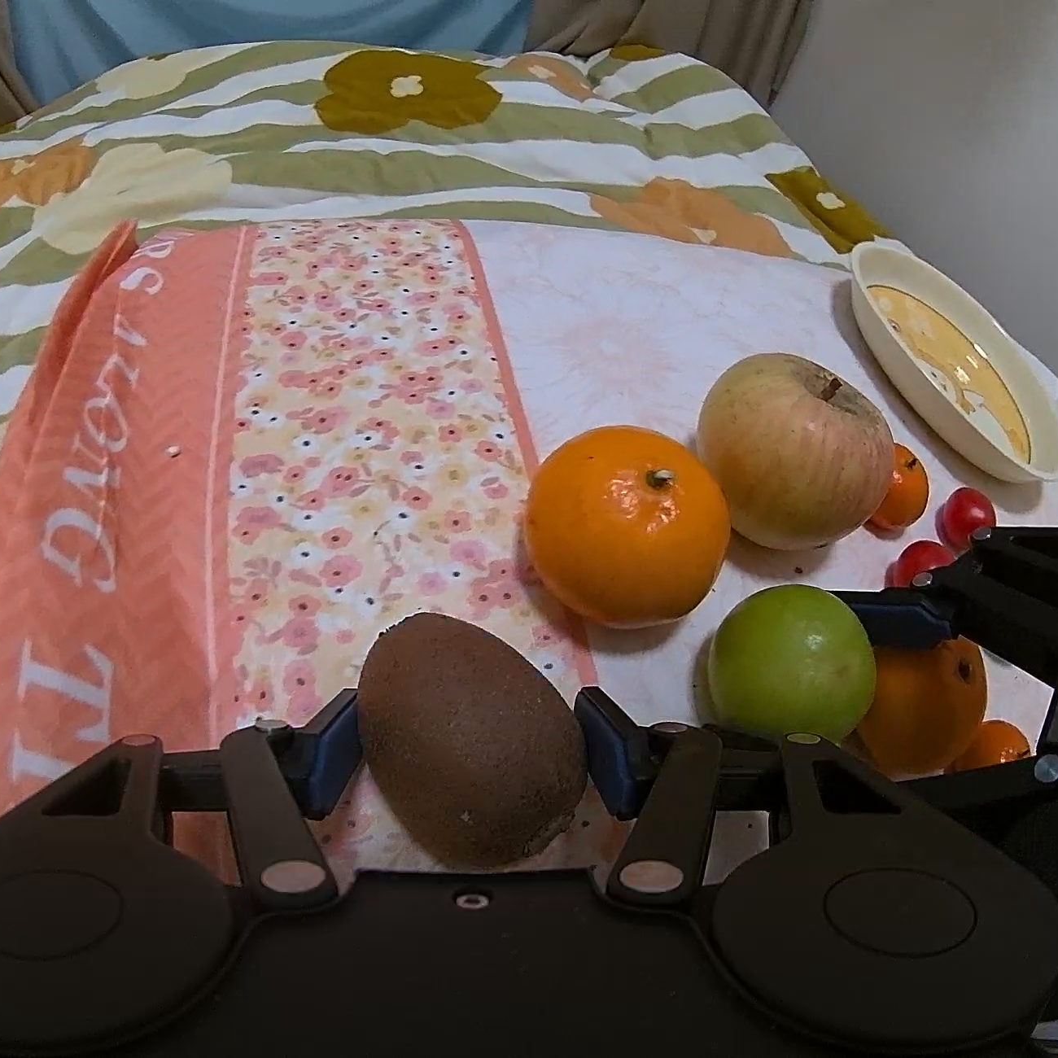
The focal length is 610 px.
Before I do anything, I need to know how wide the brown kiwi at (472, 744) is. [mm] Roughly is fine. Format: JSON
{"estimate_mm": 48}
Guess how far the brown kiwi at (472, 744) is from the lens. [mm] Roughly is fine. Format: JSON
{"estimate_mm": 127}
